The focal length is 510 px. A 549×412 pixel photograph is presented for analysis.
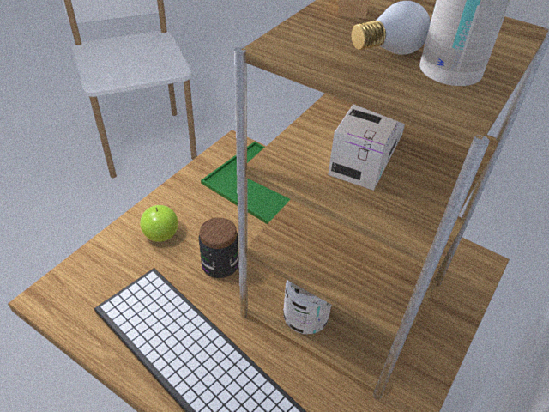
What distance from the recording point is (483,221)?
2.199 metres

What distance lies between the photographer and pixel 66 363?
1.674 metres

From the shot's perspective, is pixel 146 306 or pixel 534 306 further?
pixel 534 306

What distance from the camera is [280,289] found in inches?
36.86

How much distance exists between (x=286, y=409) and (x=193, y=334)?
0.202 metres

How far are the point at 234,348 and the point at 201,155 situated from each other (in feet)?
1.728

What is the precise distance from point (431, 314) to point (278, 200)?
0.399 m

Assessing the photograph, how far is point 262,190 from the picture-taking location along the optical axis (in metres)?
1.136

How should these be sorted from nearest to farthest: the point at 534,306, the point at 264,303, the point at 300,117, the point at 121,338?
the point at 300,117, the point at 121,338, the point at 264,303, the point at 534,306

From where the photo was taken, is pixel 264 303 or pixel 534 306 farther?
pixel 534 306

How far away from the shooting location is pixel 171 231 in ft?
3.261

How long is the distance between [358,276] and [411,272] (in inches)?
3.20

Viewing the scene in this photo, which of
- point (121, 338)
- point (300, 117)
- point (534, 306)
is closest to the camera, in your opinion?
point (300, 117)

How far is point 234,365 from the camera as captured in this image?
0.827 m

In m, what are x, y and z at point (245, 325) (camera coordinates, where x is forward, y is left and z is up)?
(0.896, 0.051, -0.212)

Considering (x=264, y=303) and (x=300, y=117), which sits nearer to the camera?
(x=300, y=117)

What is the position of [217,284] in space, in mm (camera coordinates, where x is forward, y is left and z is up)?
(956, 108, -148)

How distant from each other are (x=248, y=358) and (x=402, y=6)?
58.4 centimetres

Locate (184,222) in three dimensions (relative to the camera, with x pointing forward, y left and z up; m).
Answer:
(1.064, 0.188, -0.035)

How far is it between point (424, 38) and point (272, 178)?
0.808 ft

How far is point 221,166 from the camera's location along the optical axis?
1177mm

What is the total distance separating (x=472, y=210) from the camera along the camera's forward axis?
32.38 inches

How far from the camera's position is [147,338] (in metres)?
0.852
